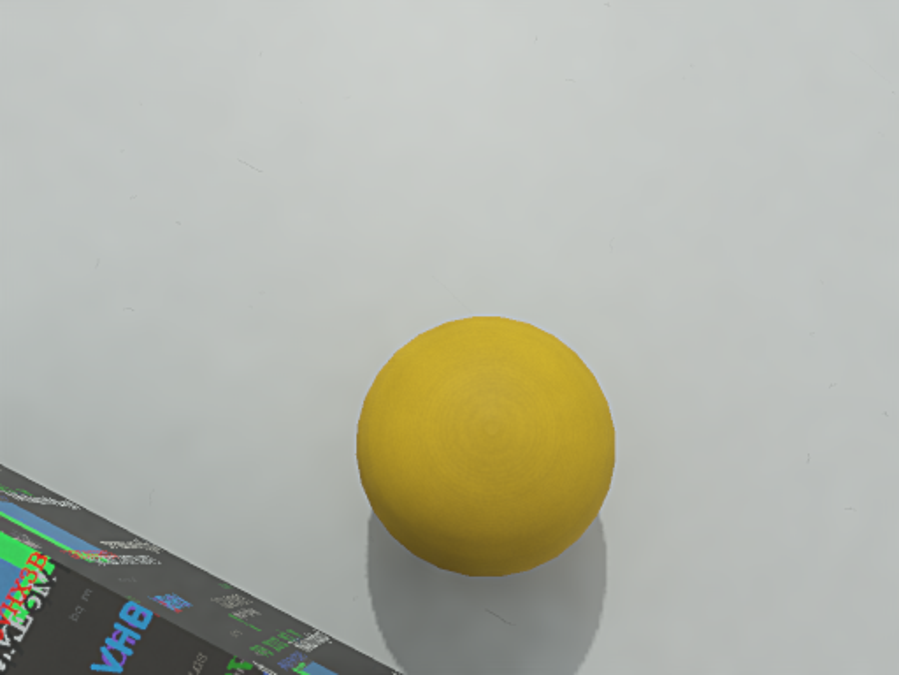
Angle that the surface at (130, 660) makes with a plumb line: 90 deg
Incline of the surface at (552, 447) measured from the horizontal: 24 deg
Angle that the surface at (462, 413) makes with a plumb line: 80 deg
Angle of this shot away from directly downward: 13 deg
